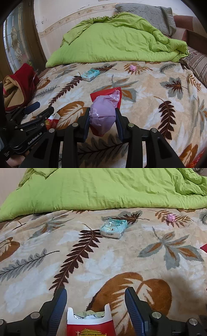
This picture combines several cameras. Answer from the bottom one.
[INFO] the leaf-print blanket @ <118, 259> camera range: 25.2 cm
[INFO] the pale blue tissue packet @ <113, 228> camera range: 31.2 cm
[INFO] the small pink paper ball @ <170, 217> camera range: 36.6 cm
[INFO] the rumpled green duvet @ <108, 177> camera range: 49.7 cm
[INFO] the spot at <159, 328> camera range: 6.2 cm
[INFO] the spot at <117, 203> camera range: 46.9 cm
